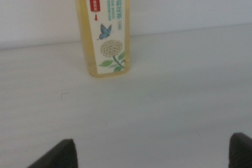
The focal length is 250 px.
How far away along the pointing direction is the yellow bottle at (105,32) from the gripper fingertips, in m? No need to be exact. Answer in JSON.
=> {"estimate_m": 0.21}
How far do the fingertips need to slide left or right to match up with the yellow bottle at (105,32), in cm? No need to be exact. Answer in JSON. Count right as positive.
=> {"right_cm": -6}
